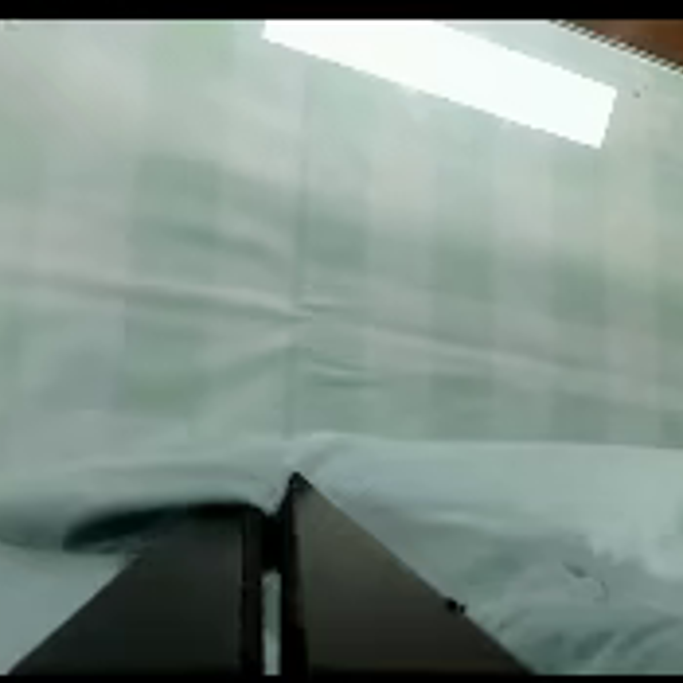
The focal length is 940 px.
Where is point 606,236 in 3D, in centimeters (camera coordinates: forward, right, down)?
(52.3, 14.4, -5.7)

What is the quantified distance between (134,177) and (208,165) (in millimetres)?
35

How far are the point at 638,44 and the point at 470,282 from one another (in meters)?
0.20

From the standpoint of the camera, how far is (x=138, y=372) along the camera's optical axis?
1.241ft

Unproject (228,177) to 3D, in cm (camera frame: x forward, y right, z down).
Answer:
(41.5, -5.0, -7.3)

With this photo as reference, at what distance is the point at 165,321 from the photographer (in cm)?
38.5

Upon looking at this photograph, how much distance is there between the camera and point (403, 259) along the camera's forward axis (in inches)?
17.93

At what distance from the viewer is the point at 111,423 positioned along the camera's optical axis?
0.37 m

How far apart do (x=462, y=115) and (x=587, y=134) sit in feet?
0.29

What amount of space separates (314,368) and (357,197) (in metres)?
0.09

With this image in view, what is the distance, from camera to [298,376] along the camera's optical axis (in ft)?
1.37

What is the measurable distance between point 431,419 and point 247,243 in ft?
0.40

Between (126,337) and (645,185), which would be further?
(645,185)

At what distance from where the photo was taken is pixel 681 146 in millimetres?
567

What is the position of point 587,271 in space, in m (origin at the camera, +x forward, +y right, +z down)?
(0.512, 0.131, -0.038)

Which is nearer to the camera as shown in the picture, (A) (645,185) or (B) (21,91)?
(B) (21,91)

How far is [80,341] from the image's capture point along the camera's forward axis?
0.36m

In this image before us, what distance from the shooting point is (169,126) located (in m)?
0.41

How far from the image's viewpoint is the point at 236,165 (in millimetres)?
418

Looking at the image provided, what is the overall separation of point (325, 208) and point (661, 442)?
23.1cm
